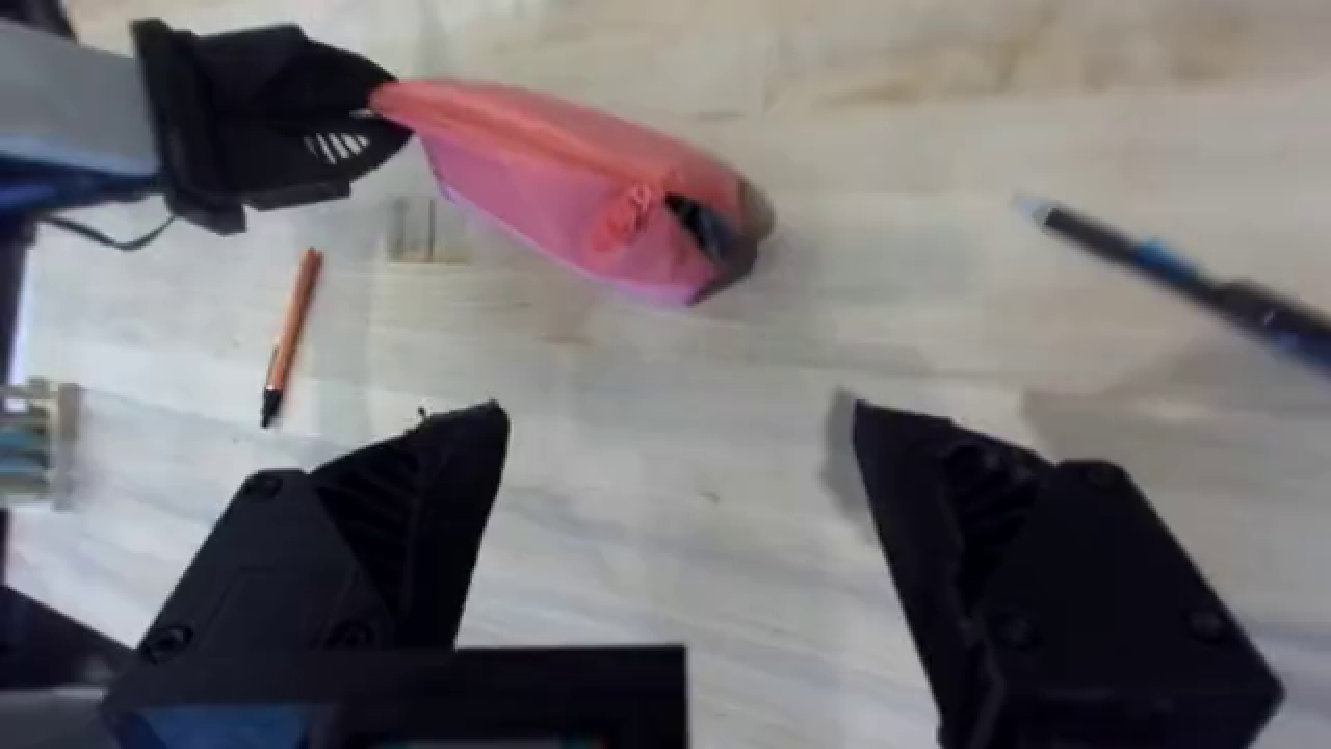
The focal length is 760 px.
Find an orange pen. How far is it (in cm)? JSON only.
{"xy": [288, 331], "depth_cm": 58.4}
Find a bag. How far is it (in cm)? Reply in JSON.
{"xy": [570, 188], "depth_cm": 36.8}
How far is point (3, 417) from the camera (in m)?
0.73
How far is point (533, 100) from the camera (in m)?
0.40
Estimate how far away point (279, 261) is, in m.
0.60
